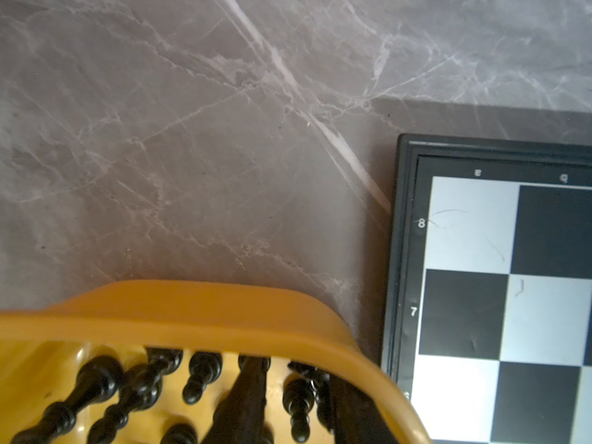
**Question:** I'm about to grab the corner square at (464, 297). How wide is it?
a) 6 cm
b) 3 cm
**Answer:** b

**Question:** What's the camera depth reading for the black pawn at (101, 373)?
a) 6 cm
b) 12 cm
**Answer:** b

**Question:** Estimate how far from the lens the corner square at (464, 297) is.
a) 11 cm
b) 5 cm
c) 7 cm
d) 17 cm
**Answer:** a

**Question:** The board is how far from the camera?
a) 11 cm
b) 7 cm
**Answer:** a

